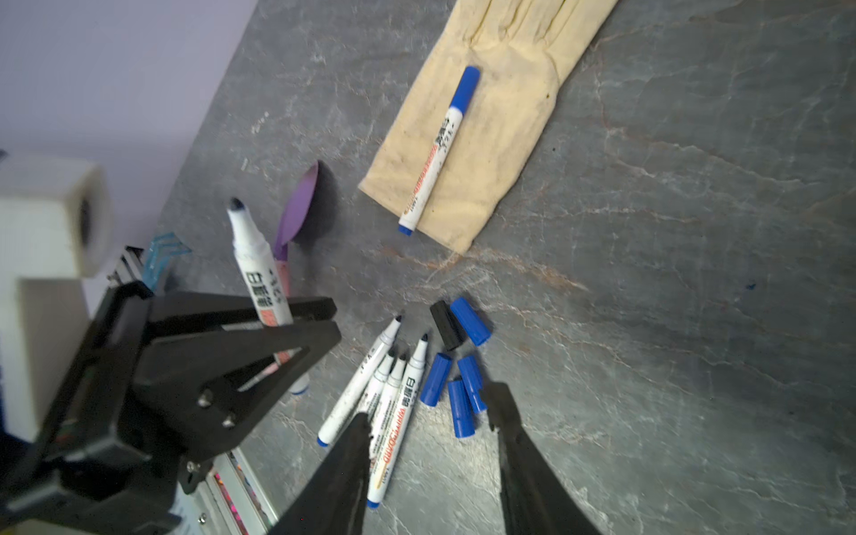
(1) Would the purple trowel have to shift right in the image to move horizontally toward the blue pen cap at (468, 366)?
A. yes B. no
Solution: A
(2) Suppose the blue pen cap at (468, 366) is rotated so it points at the purple trowel. Does it then point right or left in the camera's view?
A. right B. left
Solution: B
(3) If your eyes travel up the frame, which of the purple trowel or the blue pen cap at (468, 366) is the final one they meet?
A. the blue pen cap B. the purple trowel
Solution: B
